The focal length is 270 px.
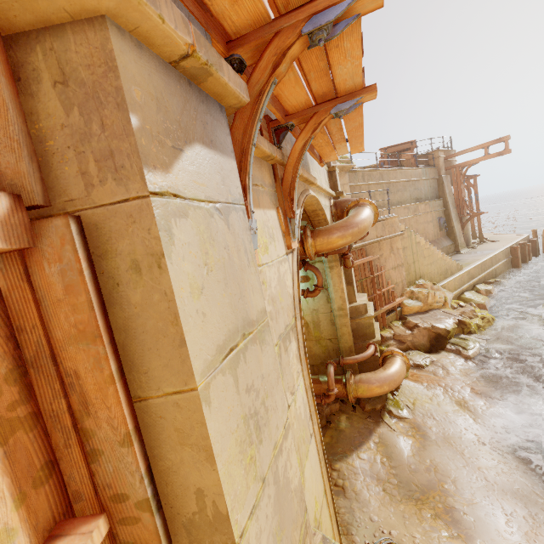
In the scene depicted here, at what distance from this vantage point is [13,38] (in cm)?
75

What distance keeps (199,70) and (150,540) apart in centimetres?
161

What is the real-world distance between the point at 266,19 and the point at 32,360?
1.75 metres

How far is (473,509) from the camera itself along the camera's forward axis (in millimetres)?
4320

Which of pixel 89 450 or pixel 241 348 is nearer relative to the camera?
pixel 89 450

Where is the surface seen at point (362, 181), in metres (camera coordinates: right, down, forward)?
(4.57, -4.57, 13.72)

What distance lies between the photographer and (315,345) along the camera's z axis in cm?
699

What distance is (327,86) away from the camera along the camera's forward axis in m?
2.18

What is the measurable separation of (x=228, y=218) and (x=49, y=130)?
654 millimetres

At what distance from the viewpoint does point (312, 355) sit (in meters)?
7.08

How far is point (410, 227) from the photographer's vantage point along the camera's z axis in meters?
16.0

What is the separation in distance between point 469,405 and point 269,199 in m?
7.66

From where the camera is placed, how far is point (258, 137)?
2062 mm

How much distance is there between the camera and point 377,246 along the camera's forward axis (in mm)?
9562

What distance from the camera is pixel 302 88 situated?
2100mm

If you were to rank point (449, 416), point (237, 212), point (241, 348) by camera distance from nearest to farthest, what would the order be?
point (241, 348) < point (237, 212) < point (449, 416)

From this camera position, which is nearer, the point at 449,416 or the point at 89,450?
the point at 89,450

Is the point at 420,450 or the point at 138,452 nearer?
the point at 138,452

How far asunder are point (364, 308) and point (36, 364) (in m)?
7.23

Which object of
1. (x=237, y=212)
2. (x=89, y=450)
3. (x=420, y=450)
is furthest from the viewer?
(x=420, y=450)

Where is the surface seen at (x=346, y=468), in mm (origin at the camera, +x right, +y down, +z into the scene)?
(1453, 3843, 5312)

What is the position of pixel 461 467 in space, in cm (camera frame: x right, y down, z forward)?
(358, 369, 512)

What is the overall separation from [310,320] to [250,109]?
5.90m
